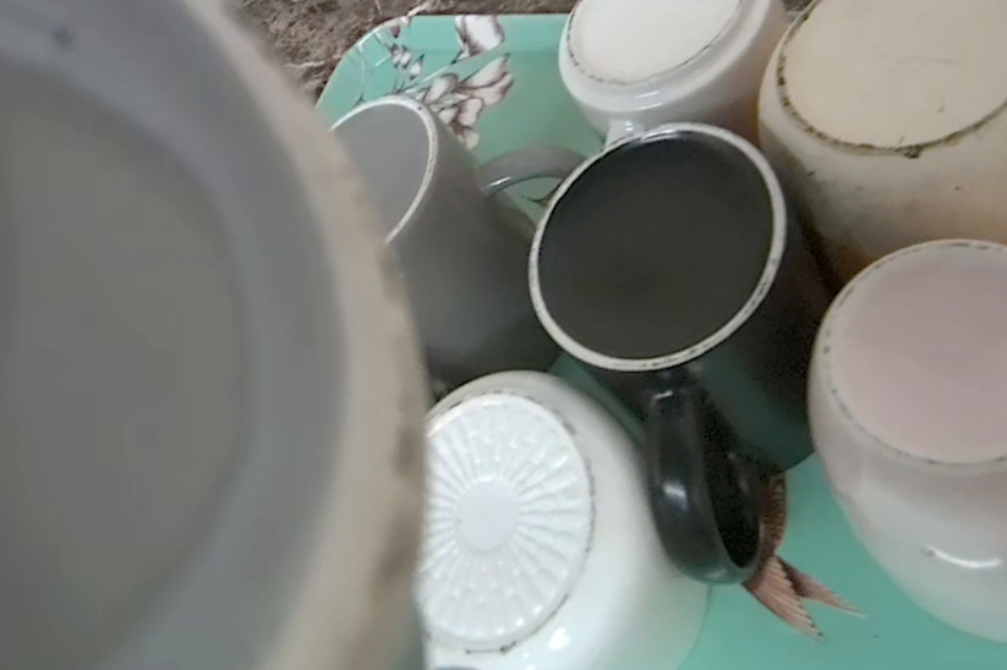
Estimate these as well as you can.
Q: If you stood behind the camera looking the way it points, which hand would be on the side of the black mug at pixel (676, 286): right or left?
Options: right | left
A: right
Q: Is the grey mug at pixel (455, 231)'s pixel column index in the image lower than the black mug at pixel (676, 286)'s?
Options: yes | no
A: yes
